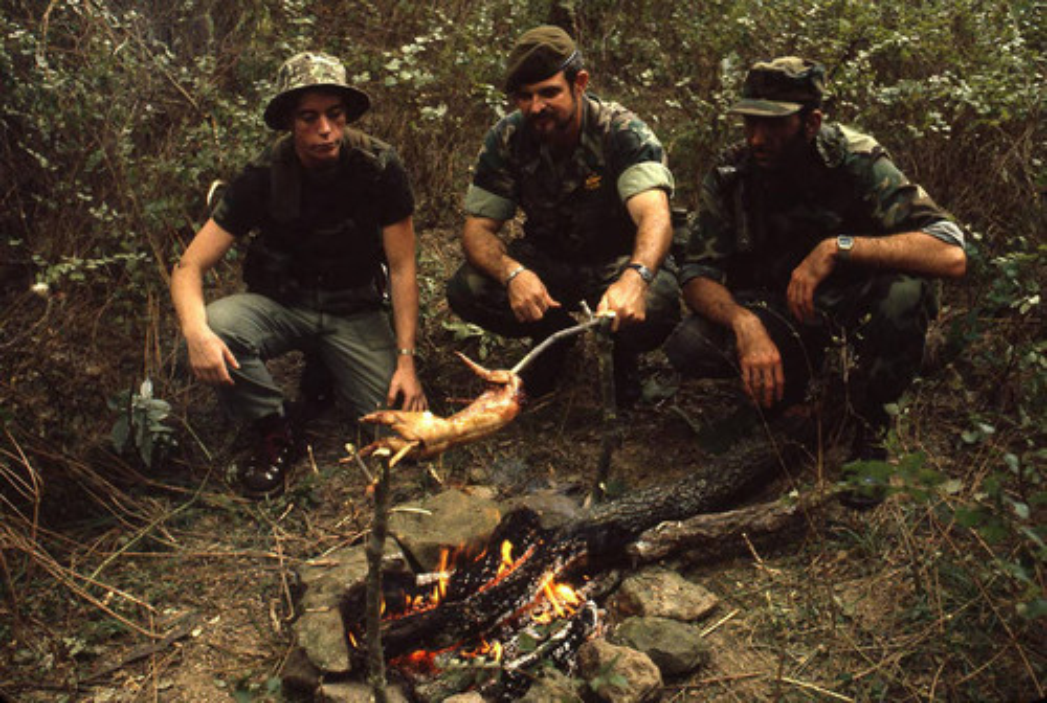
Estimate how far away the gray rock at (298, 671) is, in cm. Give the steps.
Edge pixels: (301, 648), (301, 694)
Actual size ≈ 16.3 cm
Apparent size = 694 - 648 = 46 px
Focal length ≈ 850 px
Depth = focal length * actual size / apparent size = 850 * 16.3 / 46 = 301.2 cm
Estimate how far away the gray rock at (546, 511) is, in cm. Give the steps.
Edge pixels: (501, 504), (582, 509)
Actual size ≈ 35.7 cm
Apparent size = sqrt((582 - 501)^2 + (509 - 504)^2) = 81 px
Depth = focal length * actual size / apparent size = 850 * 35.7 / 81 = 374.6 cm
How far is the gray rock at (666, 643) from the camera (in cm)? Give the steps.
Edge pixels: (628, 617), (700, 668)
Actual size ≈ 31.8 cm
Apparent size = sqrt((700 - 628)^2 + (668 - 617)^2) = 88 px
Depth = focal length * actual size / apparent size = 850 * 31.8 / 88 = 307.2 cm
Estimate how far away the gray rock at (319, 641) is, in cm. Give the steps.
Edge pixels: (331, 608), (331, 674)
Actual size ≈ 23.2 cm
Apparent size = 674 - 608 = 66 px
Depth = focal length * actual size / apparent size = 850 * 23.2 / 66 = 298.8 cm
